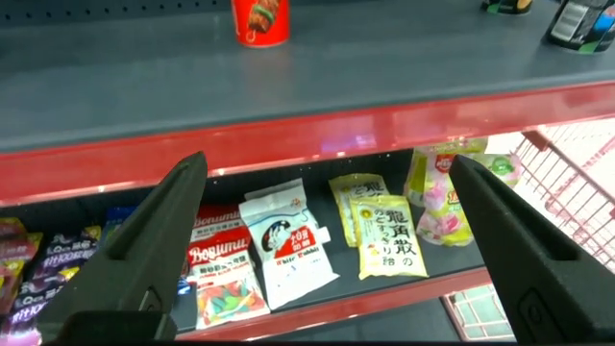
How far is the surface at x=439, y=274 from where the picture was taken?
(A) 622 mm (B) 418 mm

A

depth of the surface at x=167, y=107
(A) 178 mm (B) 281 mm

B

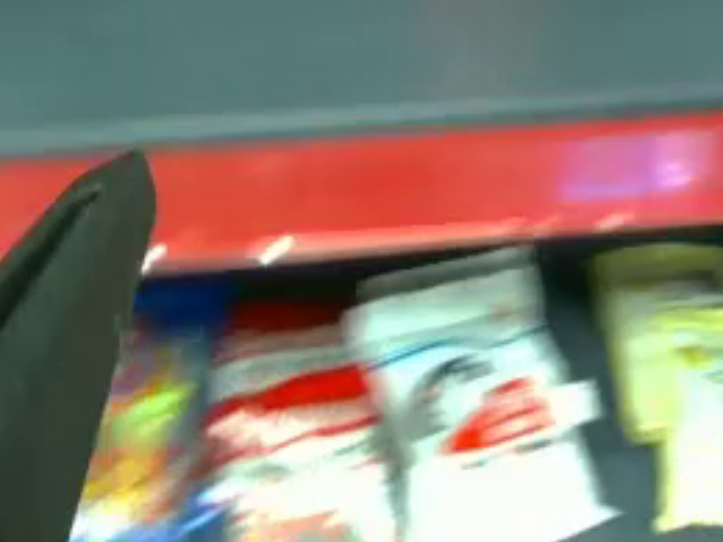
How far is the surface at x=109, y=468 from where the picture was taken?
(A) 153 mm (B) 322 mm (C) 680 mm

C

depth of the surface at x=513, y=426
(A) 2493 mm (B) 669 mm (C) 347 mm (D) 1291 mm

B

